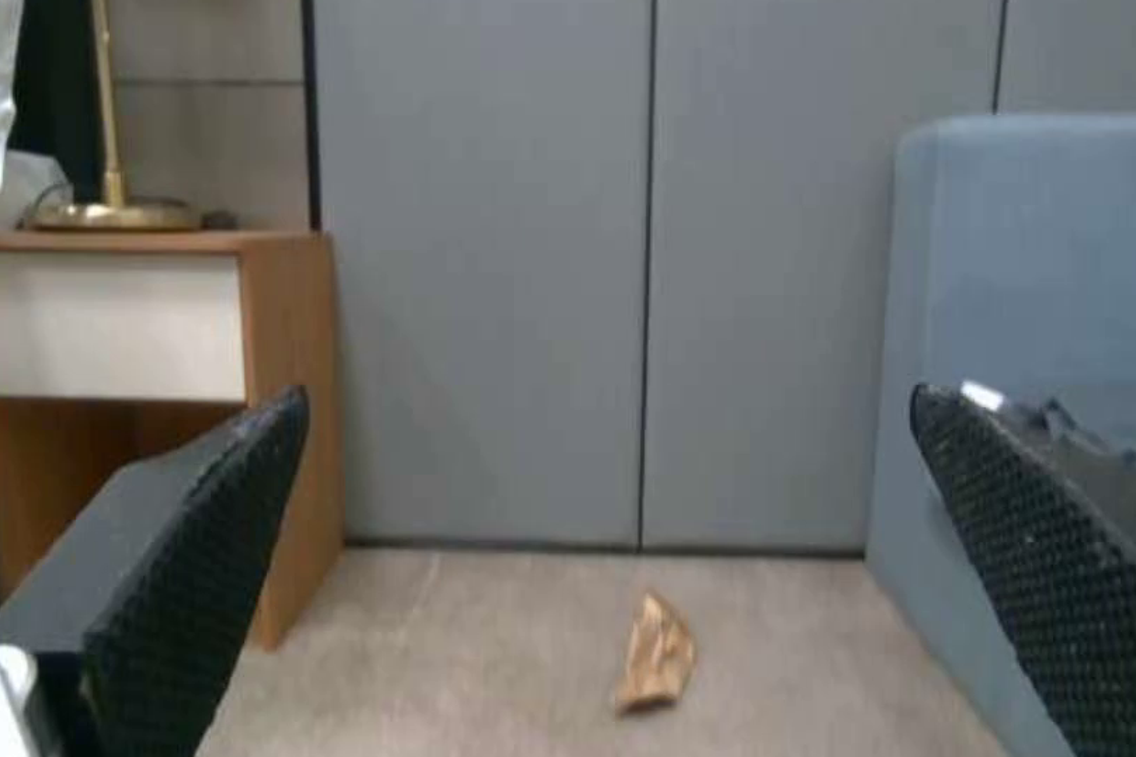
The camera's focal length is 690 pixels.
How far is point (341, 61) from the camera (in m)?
1.109
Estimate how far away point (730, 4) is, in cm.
104.5
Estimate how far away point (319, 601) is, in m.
1.091
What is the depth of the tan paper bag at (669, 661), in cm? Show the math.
Actual size ≈ 10.0 cm
Edge pixels: (626, 650), (694, 668)
Size in pixels = √((694 - 626)² + (668 - 650)²) = 70 px
Distance from the camera = focal length × actual size / size in pixels = 690 × 10.0 / 70 = 98.6 cm
